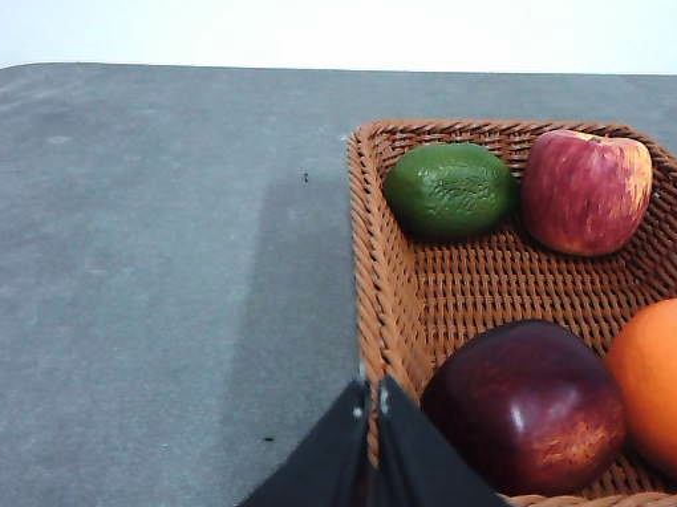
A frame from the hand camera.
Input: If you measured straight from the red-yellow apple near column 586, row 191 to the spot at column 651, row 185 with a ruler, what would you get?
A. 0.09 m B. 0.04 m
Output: B.
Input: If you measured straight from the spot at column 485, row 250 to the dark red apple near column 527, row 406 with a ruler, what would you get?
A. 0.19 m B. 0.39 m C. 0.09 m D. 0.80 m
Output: A.
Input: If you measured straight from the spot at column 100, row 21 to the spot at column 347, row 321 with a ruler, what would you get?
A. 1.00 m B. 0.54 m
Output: B.
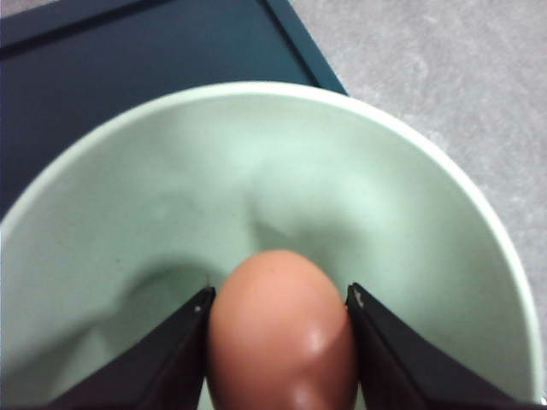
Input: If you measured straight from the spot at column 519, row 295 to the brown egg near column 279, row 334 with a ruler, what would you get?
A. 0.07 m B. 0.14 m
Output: A.
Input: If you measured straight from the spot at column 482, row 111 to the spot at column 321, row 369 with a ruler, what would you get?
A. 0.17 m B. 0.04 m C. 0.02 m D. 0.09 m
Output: A.
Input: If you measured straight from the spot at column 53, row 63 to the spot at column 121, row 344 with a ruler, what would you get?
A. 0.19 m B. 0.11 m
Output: B.
